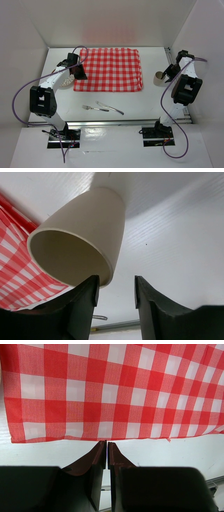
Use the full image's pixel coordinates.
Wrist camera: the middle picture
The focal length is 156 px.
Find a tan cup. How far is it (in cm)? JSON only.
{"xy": [81, 236], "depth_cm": 10.7}
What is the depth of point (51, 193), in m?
0.21
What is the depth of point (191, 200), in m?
0.18
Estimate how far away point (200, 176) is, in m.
0.16
